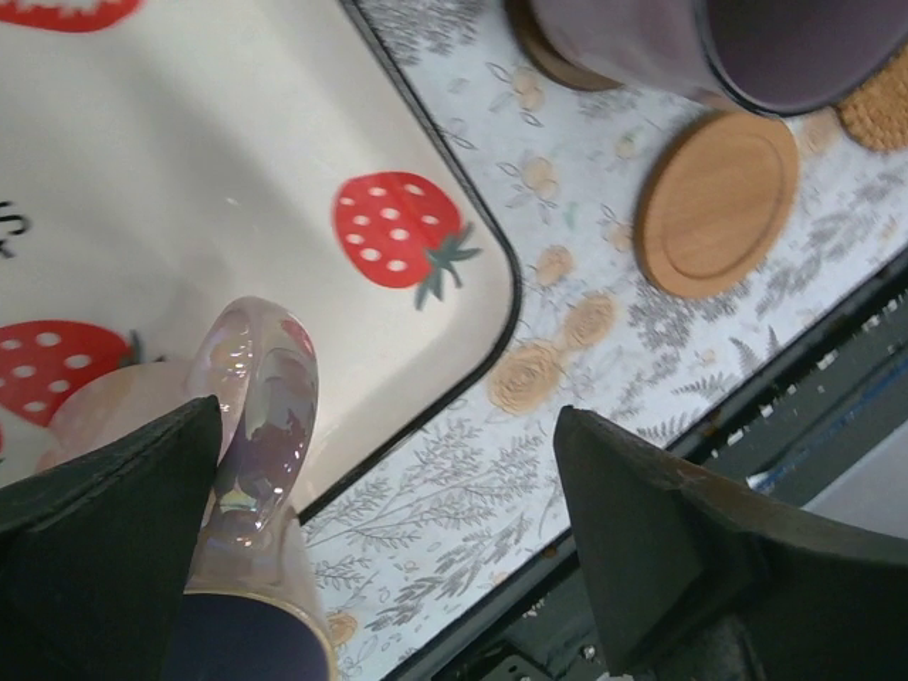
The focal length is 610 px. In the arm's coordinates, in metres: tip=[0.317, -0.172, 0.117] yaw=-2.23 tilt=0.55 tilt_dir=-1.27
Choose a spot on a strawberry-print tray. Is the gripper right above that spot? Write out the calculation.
Strawberry-print tray: pixel (92, 166)
Spot straight below the gripper: (308, 291)
Error right in the image ~ -0.068 m
Error up in the image ~ 0.050 m
Image right, in the arm's axes = (cos(yaw), sin(yaw)) = (cos(-2.23), sin(-2.23)) = (-0.612, -0.790)
Image up, in the arm's axes = (-sin(yaw), cos(yaw)) = (0.790, -0.612)
Move = error right * image right + error up * image up = -0.068 * (-0.612, -0.790) + 0.050 * (0.790, -0.612) = (0.081, 0.023) m
Goal = tip + move = (0.317, -0.172) + (0.081, 0.023) = (0.398, -0.149) m
Distance to move = sqrt(0.081**2 + 0.023**2) = 0.084 m
Lined up (within 0.02 m)? 0.084 >= 0.02, so no
